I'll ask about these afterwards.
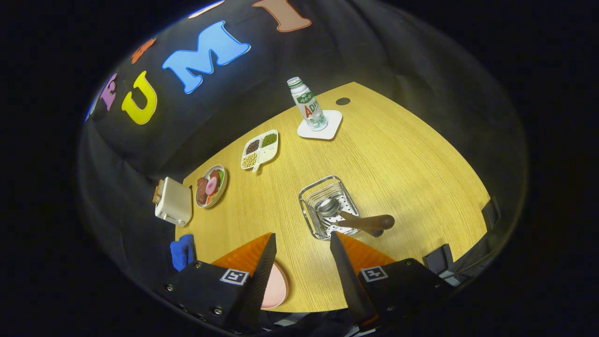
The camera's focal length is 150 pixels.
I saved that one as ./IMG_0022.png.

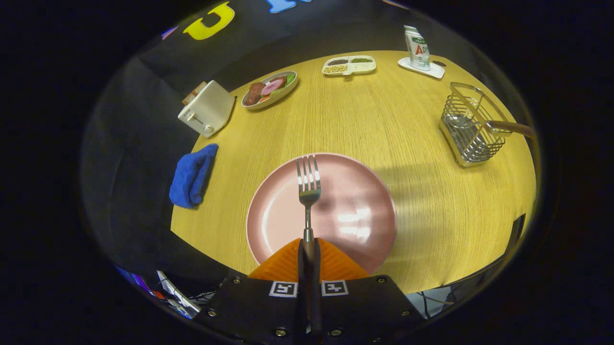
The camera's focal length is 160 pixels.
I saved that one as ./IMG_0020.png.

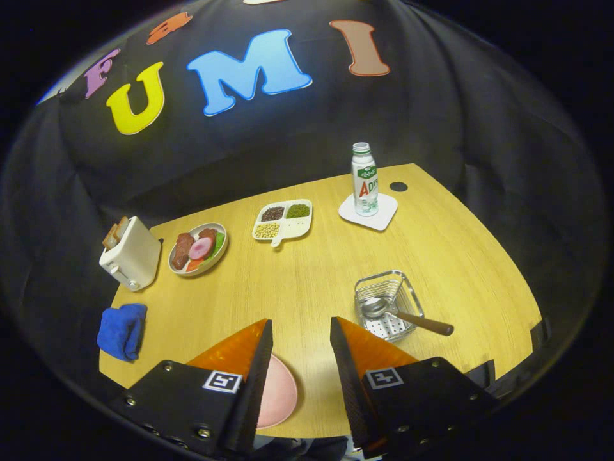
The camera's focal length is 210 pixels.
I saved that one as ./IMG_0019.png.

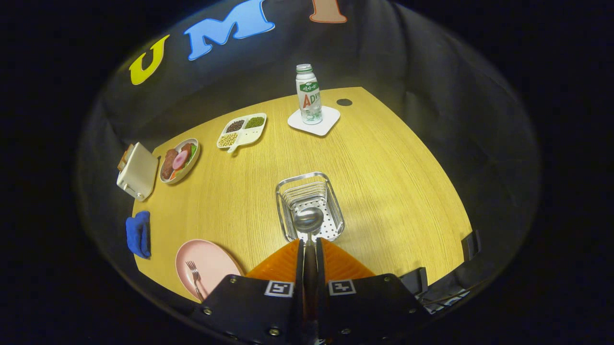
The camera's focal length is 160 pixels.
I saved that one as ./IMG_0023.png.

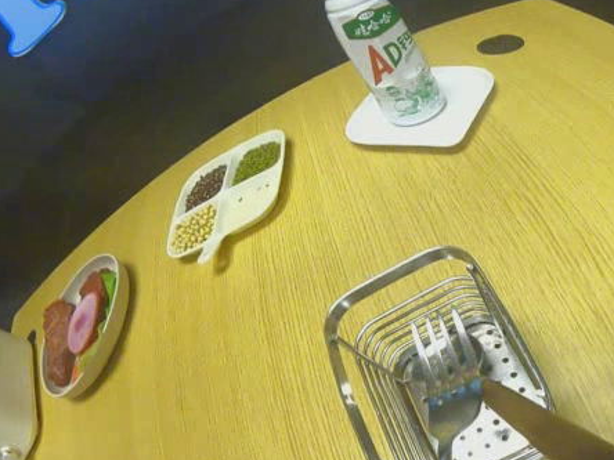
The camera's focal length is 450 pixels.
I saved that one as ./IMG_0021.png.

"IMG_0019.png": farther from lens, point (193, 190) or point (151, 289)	Point (193, 190)
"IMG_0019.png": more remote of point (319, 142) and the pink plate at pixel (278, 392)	Point (319, 142)
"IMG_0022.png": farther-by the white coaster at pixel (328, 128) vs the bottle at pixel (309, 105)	6.1 centimeters
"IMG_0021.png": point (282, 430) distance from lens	27.4 centimeters
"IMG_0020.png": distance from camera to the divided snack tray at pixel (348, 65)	31.0 centimeters
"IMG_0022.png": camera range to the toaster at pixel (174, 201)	42.5 centimeters
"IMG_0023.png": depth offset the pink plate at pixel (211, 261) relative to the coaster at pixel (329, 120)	-18.2 centimeters
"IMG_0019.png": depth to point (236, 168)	64.9 centimeters
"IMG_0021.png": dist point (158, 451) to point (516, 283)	32.0 centimeters
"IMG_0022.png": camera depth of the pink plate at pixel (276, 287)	23.1 centimeters
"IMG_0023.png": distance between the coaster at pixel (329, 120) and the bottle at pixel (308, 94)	10.6 centimeters
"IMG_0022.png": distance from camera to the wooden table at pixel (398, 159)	28.6 centimeters
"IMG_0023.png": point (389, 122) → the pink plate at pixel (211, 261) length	59.1 centimeters
